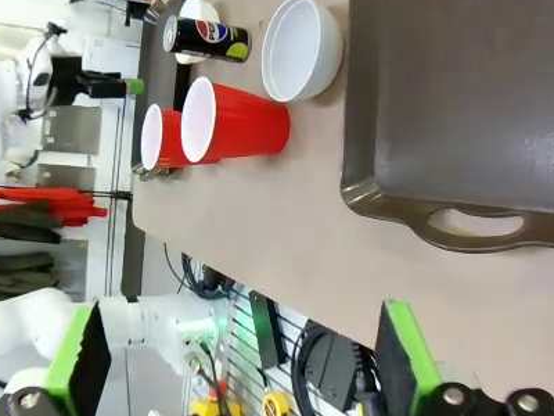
Prompt: Is point (249, 178) nearer than 36 centimetres to the camera or not? Reply YES or NO.
Response: NO.

Prompt: Distance of point (261, 400) relative to point (71, 218) in cm? Leave out the unit.
Response: 365.5

Prompt: For this image, determine the depth of point (7, 40). Report lengths in cm. Leave out the unit.
Response: 368.5

Prompt: Is the gap between the camera and point (198, 312) smaller than 60 centimetres? Reply YES or NO.
Response: NO.

Prompt: Identify the one closer to the camera: point (225, 341) or point (71, 218).
Response: point (225, 341)

Prompt: How far is point (225, 341) to point (7, 40) in cm? Leave out the unit.
Response: 383.1

